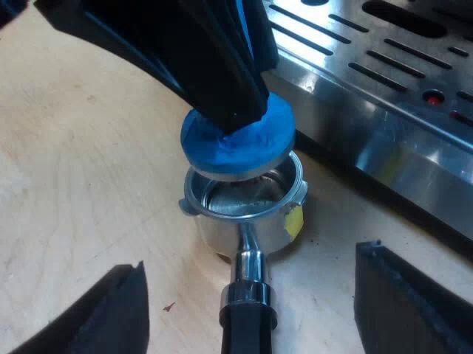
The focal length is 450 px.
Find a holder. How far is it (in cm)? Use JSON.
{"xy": [222, 221], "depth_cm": 20.7}
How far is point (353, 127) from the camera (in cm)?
23.1
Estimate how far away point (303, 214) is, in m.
0.256
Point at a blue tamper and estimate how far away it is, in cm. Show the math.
Pixel: (236, 144)
Edge pixels: (184, 152), (295, 129)
Span in the image = sqrt((295 - 184)^2 + (152 - 129)^2) = 113 px
Physical span: about 4.8 cm
Distance = focal length * physical span / span in the image = 450 * 4.8 / 113 = 19.1 cm
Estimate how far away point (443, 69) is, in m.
0.241
